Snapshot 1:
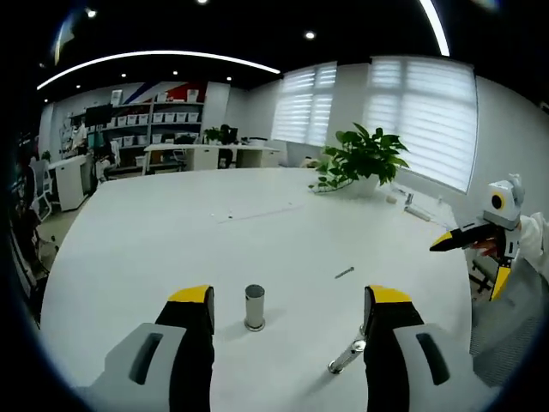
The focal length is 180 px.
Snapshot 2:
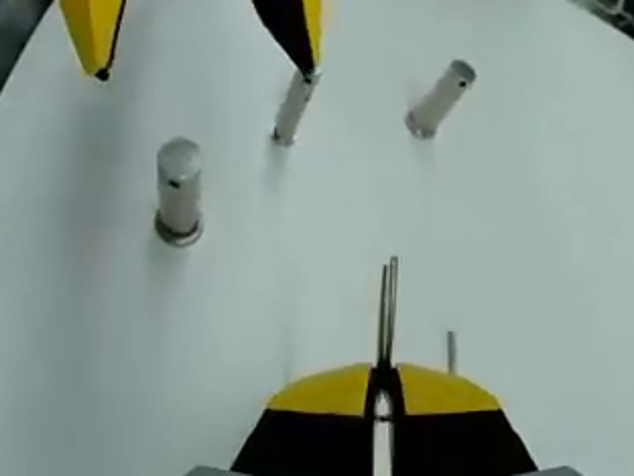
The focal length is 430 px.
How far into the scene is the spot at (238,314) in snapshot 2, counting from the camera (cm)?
About 22 centimeters.
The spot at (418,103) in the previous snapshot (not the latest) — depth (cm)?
The depth is 161 centimeters.
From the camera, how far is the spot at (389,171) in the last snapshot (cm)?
The camera is 29 centimeters from the spot at (389,171) in the last snapshot.
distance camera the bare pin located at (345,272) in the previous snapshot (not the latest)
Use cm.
The camera is 30 centimeters from the bare pin located at (345,272) in the previous snapshot (not the latest).
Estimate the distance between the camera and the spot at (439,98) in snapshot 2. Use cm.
Roughly 28 centimeters from the viewpoint.
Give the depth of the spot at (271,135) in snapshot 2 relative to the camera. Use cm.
Maybe 27 centimeters.
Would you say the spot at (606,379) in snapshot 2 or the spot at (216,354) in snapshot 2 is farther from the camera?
The spot at (606,379) in snapshot 2 lies farther out.
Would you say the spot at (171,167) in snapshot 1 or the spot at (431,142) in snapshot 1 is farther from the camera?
The spot at (171,167) in snapshot 1 lies farther out.
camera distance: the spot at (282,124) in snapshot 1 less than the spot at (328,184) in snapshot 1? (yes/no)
no
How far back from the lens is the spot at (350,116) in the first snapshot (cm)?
It's about 244 centimeters away.
